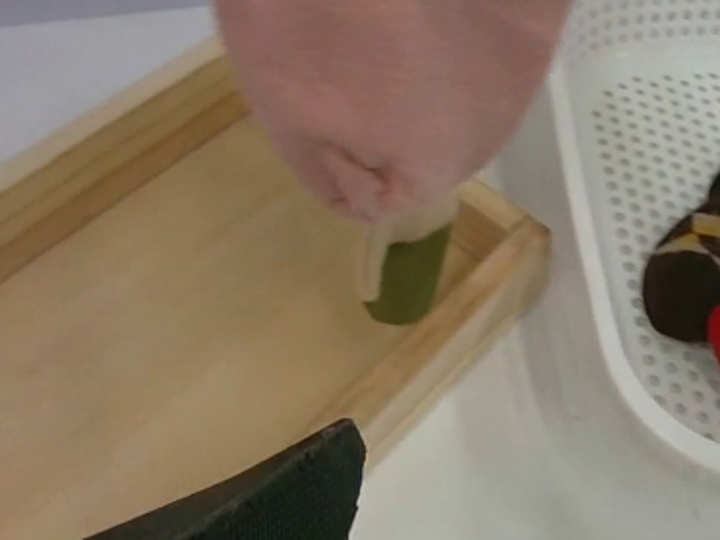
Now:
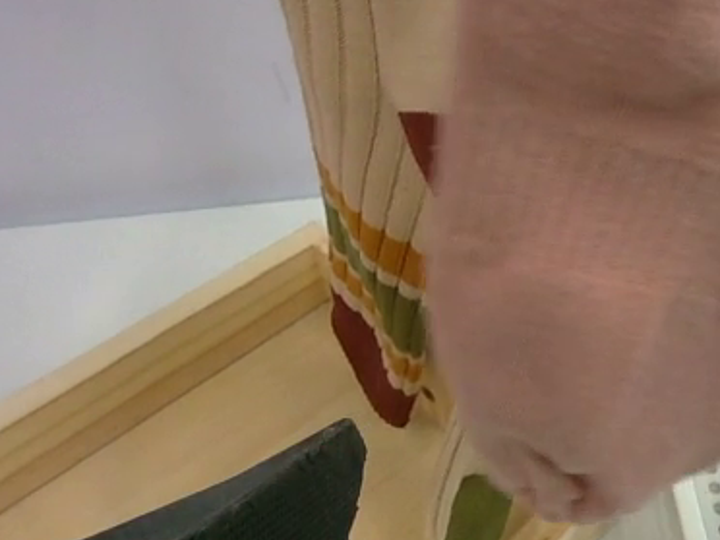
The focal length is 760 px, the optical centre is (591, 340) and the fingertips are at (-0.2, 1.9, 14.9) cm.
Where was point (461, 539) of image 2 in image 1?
[395, 299]
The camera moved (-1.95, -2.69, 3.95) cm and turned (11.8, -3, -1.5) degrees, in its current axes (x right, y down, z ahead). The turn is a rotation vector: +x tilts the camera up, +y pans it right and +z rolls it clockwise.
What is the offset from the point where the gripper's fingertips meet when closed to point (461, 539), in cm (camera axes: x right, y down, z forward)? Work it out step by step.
In image 1: (395, 299)
Lens distortion: small
Corrected for the turn = (395, 299) rotated by (-11.8, 3, 1.5) degrees = (434, 451)
Shift in y = 451 - 539 = -88 px
Pixels from centre = 451 - 340 = 111 px
Depth = (focal length * move down - pixels from centre * move ahead) / shift = (760 * (-2.69) - 111 * 3.95) / (-88) = (-2044.4 - 438.45) / (-88) = -2482.85 / (-88) = 28.2 cm
Right of the camera = (x - centre x) * depth / focal length = (461 - 591) * 28.2 / 760 = -4.8 cm
Down from the camera = (y - centre y) * depth / focal length = (539 - 340) * 28.2 / 760 = 7.4 cm
From the fingertips = (right, down, depth) - fingertips = (-4.8, 7.4, 28.2) - (-0.2, 1.9, 14.9) = (-4.6, 5.5, 13.3) cm
Would closing now pinch that exact spot? no
